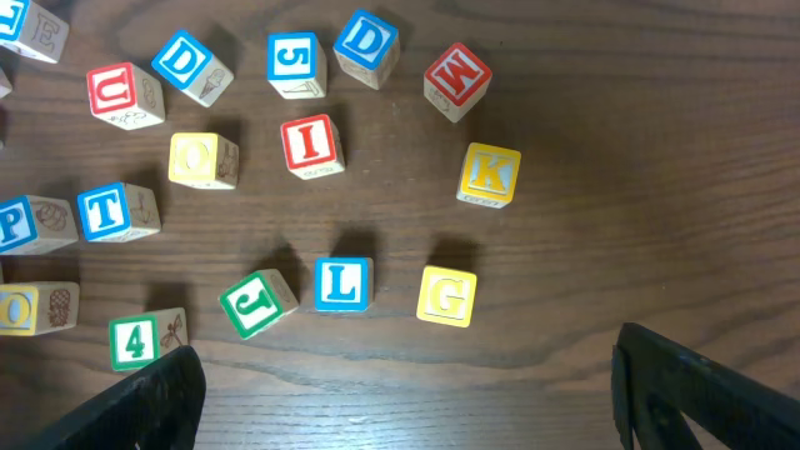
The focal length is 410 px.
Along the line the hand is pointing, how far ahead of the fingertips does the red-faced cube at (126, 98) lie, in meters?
0.188 m.
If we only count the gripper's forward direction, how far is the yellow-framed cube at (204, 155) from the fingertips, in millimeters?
167 mm.
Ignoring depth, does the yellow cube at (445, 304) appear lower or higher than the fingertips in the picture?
Higher.
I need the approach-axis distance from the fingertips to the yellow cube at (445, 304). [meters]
0.117 m.
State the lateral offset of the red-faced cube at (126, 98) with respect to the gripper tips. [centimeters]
Left: 16.9 cm.
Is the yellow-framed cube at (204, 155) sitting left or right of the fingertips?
Left.
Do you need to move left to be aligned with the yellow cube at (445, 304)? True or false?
False.
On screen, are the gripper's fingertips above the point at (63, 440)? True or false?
True.
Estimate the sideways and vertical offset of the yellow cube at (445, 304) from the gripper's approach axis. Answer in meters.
Right: 0.027 m and down: 0.065 m.
